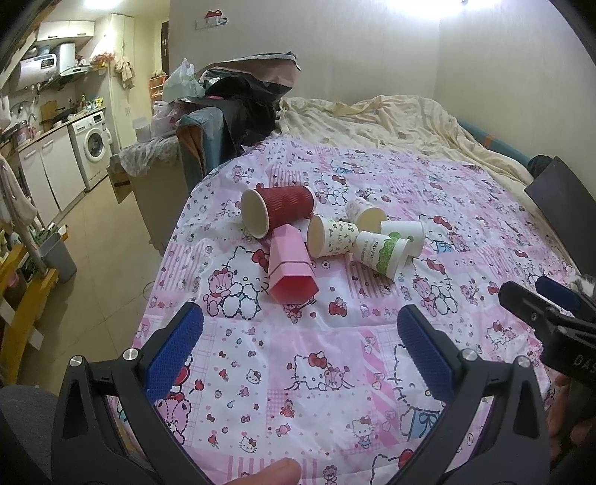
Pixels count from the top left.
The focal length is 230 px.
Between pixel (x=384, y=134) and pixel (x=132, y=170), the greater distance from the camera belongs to pixel (x=384, y=134).
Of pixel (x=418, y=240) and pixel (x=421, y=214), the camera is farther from pixel (x=421, y=214).
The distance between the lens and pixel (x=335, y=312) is 31.2 centimeters.
